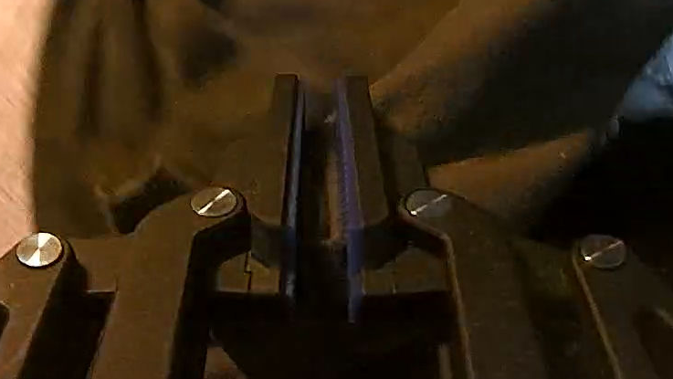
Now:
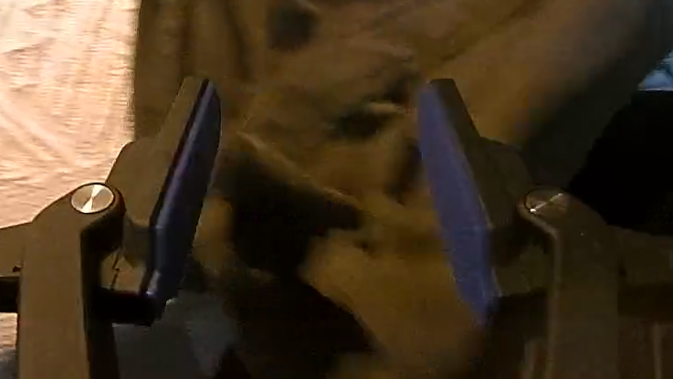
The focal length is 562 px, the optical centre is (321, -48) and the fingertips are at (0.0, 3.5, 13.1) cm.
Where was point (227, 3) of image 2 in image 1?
[140, 29]
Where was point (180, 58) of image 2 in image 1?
[86, 90]
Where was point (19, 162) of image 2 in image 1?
out of view
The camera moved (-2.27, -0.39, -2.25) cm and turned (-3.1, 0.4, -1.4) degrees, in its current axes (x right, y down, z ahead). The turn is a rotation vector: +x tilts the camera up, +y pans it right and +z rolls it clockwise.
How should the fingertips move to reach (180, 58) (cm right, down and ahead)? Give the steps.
In image 1: (86, 90)
Lens distortion: too large to triangulate
Depth ≈ 16.0 cm
Right of the camera ≈ -4.2 cm
Down from the camera ≈ 3.1 cm
Offset = (right, down, depth) - fingertips = (-4.2, 3.1, 16.0) - (0.0, 3.5, 13.1) = (-4.2, -0.4, 2.9) cm
Would the fingertips close on that exact spot? no
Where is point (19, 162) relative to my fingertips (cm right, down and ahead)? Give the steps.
In image 1: out of view, so can't triangulate
Depth ≈ 14.0 cm
Right of the camera ≈ -8.9 cm
Down from the camera ≈ 6.2 cm
Offset = (right, down, depth) - fingertips = (-8.9, 6.2, 14.0) - (0.0, 3.5, 13.1) = (-8.9, 2.7, 0.9) cm
Would the fingertips close on that exact spot? no
